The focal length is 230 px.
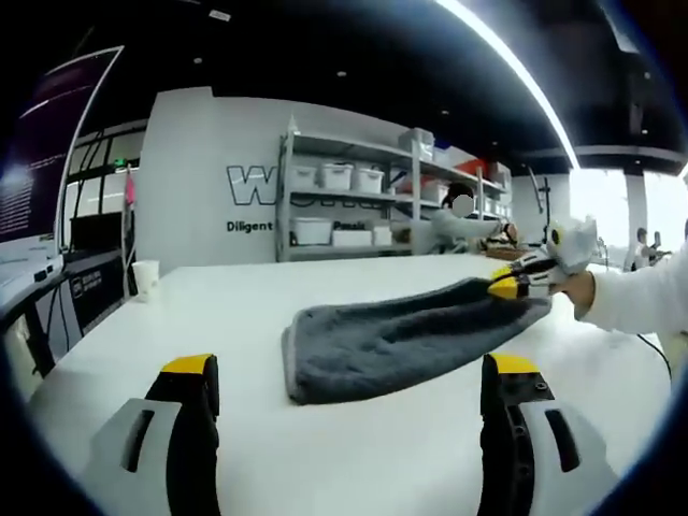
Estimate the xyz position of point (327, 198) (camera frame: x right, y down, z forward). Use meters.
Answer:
(-0.262, -0.722, 2.713)

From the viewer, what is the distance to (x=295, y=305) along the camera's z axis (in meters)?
0.430

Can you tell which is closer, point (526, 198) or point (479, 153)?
point (479, 153)

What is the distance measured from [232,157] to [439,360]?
270.8 cm

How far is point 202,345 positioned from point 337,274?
52.7 cm

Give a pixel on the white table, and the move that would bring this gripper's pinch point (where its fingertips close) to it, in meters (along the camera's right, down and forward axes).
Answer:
(215,312), offset (-0.243, 0.050, 0.236)

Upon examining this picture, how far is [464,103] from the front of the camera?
92.98 inches

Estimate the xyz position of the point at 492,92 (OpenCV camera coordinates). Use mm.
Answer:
(1905, -2176, 1958)

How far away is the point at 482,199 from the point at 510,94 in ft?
6.022

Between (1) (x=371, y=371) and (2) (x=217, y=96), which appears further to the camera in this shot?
(2) (x=217, y=96)

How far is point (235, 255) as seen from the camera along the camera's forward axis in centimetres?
234.0

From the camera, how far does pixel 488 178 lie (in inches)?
170.76

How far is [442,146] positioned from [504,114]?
4.710 ft

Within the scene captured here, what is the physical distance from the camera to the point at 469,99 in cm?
223.5

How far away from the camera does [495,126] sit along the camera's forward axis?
9.141ft

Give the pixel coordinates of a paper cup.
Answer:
(143, 280)

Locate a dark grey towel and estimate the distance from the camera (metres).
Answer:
[392, 342], 0.267 metres

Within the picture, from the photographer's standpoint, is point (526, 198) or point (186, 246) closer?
point (186, 246)

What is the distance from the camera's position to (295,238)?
2.300 metres

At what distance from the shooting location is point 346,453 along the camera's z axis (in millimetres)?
115
